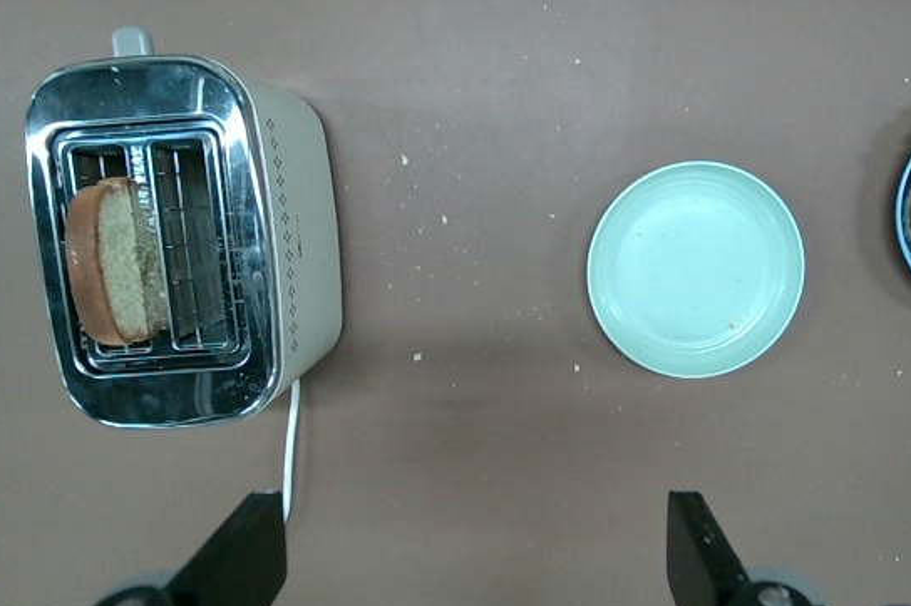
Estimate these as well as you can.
**Question:** From the tips of the fingers, how far forward along the approach axis is the toaster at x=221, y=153?
**Answer:** 0.261 m

**Question:** How deep is the bread at x=109, y=243 relative to the fingertips, in the gripper's pointing direction?
**Answer:** 0.228 m

**Question:** Please say whether the toaster lies to the right of the robot's hand.
**Answer:** no

**Question:** Is the bread at x=109, y=243 sitting left or right of the fingertips?
**Answer:** left

